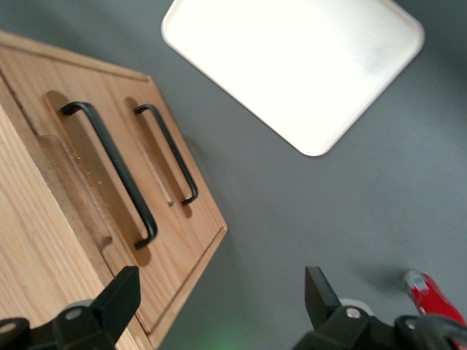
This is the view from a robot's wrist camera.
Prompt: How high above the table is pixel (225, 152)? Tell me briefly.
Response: Its height is 0.0 cm.

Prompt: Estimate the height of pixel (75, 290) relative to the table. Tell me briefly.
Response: Its height is 33.7 cm.

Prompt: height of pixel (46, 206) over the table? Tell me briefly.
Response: Its height is 33.8 cm.

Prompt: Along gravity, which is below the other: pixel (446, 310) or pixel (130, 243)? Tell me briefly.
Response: It's pixel (446, 310).

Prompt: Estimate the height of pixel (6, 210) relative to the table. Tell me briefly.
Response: Its height is 33.7 cm.

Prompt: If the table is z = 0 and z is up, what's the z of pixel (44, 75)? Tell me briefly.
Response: Its height is 27.2 cm.

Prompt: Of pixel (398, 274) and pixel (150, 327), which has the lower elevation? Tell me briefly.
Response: Pixel (398, 274) is lower.

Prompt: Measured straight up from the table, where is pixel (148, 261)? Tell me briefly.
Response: It's 26.6 cm up.

